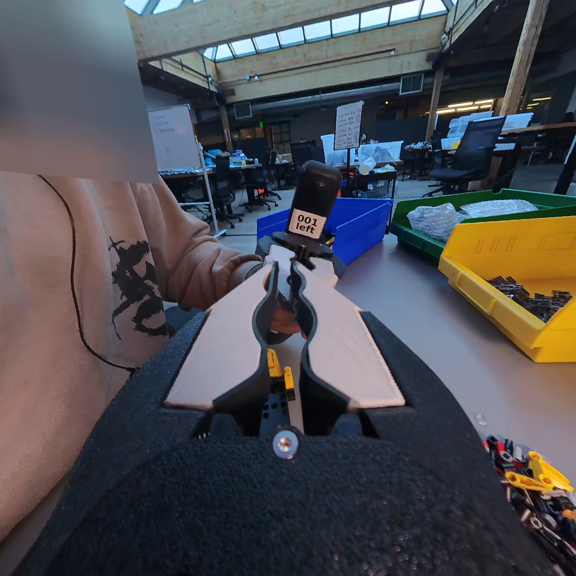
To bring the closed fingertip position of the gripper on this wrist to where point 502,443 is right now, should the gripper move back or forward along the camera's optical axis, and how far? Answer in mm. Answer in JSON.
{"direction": "forward", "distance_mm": 41}

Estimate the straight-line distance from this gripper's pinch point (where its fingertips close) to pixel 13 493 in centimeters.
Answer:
23.4

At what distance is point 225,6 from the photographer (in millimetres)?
3889

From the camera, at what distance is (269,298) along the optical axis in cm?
10.4

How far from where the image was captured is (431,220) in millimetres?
457

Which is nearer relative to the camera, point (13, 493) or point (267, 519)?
point (267, 519)

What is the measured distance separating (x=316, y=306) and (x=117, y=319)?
0.246 metres

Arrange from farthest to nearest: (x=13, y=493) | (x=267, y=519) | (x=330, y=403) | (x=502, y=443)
1. (x=502, y=443)
2. (x=13, y=493)
3. (x=330, y=403)
4. (x=267, y=519)

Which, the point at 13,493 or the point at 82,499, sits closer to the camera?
the point at 82,499

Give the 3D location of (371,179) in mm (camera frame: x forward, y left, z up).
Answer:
(2406, -835, 1077)

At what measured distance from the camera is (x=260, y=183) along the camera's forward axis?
15.294 ft

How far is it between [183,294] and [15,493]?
0.277 metres

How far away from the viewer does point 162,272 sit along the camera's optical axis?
1.266 feet

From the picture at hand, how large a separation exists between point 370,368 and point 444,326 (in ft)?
1.046

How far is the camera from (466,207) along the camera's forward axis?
0.572 m

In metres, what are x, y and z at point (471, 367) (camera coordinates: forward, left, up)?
(0.266, -0.201, -0.088)

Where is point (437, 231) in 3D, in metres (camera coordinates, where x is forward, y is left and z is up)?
(0.470, -0.291, 0.110)

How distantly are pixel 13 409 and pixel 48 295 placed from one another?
0.083 metres

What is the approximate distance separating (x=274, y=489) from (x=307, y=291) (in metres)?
0.072

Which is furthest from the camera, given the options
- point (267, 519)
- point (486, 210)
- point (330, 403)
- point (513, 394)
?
point (486, 210)

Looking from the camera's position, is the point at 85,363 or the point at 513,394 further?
the point at 513,394

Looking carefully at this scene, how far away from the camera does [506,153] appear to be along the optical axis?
3.016 m

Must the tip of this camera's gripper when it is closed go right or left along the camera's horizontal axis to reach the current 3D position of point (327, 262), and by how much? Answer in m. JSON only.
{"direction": "right", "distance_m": 0.039}

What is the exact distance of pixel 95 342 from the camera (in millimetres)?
221

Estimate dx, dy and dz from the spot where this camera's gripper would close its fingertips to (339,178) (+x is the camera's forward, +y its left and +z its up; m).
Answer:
(0.096, -0.053, 0.098)

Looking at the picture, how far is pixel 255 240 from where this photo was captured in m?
3.073

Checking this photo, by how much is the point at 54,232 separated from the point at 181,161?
10.160 ft
